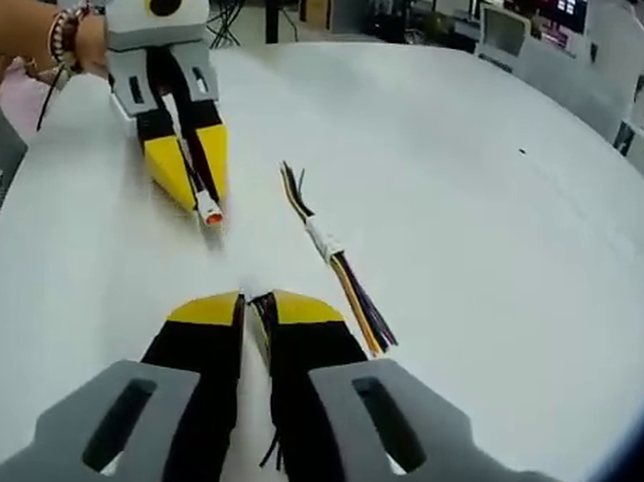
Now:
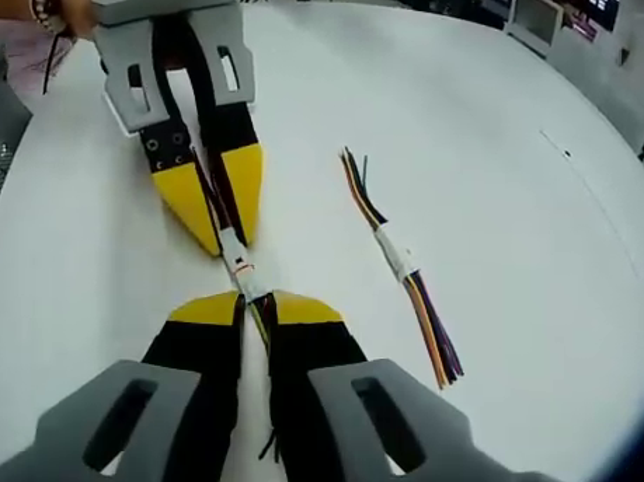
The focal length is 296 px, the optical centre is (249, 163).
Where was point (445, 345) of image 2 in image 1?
[371, 312]
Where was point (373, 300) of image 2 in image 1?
[301, 276]
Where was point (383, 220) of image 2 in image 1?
[311, 214]
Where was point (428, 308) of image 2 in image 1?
[353, 282]
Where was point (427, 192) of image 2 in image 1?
[358, 192]
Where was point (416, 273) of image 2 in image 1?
[340, 254]
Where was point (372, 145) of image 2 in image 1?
[310, 159]
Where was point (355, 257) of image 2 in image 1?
[286, 243]
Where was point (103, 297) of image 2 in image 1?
[82, 278]
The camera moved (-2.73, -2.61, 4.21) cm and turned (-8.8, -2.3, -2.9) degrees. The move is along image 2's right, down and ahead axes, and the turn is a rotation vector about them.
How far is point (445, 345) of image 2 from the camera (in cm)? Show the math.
In image 1: (371, 312)
Lens distortion: too large to triangulate
Estimated depth ≈ 10.2 cm
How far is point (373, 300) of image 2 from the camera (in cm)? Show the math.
In image 1: (301, 276)
Lens distortion: too large to triangulate
Estimated depth ≈ 12.7 cm
